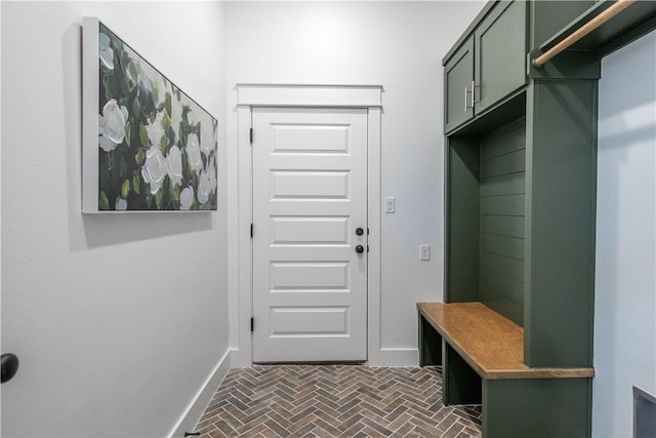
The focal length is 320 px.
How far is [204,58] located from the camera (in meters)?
2.14

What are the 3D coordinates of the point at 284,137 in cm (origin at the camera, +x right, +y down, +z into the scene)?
(-36, -67, 261)

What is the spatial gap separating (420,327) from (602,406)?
4.03 ft

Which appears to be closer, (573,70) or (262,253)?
(573,70)

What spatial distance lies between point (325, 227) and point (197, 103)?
1.30 metres

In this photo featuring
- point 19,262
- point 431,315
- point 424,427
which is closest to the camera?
point 19,262

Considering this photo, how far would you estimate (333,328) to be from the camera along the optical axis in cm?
266

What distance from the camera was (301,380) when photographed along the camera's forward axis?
2.42 meters

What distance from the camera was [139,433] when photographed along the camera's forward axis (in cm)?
136

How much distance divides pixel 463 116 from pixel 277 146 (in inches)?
56.2

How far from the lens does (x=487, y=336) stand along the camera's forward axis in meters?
1.88

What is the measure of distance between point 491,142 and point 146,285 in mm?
2426

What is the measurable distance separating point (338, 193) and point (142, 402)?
184 cm

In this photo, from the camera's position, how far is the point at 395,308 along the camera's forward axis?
2.66 m

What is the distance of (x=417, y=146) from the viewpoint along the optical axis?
264 cm

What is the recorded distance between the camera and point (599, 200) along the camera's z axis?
1.50 metres

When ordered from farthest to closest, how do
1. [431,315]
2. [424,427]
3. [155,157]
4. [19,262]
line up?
1. [431,315]
2. [424,427]
3. [155,157]
4. [19,262]

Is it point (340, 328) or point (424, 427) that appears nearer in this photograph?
point (424, 427)

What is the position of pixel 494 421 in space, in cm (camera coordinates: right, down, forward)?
(80, 97, 152)

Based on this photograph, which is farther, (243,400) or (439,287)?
(439,287)

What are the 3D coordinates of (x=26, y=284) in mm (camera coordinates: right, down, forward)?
(-796, 173, 834)

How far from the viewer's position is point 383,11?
2.58m

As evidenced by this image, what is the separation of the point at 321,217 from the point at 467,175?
4.07ft
